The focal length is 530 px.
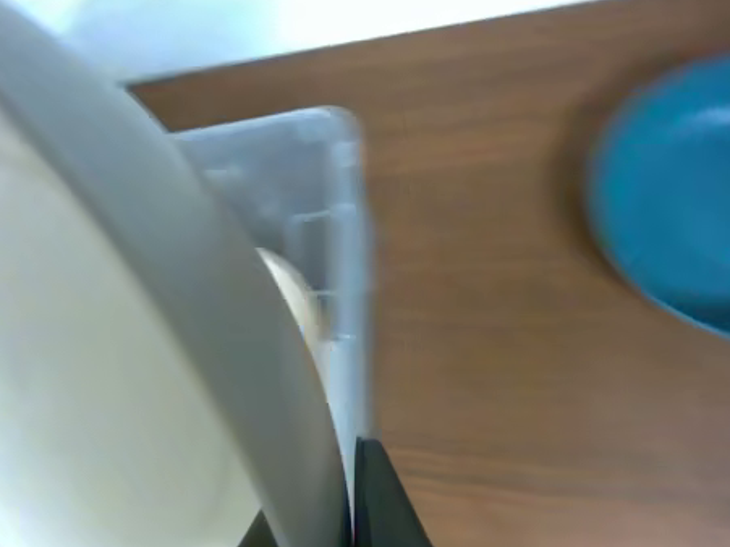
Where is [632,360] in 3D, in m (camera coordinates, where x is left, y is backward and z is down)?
(-0.189, -0.386, 0.062)

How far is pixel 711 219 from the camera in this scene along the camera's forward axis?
400 millimetres

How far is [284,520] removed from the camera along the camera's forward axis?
0.064 metres

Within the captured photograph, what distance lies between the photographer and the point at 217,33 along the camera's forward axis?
0.518 metres

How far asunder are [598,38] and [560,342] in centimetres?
26.6

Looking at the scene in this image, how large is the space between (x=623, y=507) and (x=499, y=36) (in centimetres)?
39.6

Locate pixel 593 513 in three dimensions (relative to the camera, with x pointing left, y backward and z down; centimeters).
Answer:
(-15.4, -36.4, 16.3)

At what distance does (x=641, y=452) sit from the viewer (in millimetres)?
368

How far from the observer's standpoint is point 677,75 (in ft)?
1.439

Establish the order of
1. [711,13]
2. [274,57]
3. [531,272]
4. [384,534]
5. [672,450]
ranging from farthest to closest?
[274,57] > [711,13] > [531,272] > [672,450] > [384,534]

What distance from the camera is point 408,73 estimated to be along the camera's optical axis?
1.635 feet

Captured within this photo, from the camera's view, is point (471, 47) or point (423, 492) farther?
point (471, 47)

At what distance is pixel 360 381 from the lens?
1.385 feet

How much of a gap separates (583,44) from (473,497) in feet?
1.260

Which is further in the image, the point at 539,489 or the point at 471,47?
the point at 471,47

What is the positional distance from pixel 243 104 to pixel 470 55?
0.743 ft

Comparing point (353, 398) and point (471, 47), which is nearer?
point (353, 398)

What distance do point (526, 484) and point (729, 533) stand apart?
0.121m

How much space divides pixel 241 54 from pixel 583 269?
0.397m

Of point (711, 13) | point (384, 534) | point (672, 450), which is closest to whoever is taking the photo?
point (384, 534)

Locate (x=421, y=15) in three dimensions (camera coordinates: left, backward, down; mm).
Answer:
(-52, -495, -241)

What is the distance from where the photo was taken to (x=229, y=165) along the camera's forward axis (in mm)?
398

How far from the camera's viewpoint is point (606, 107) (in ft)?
1.459
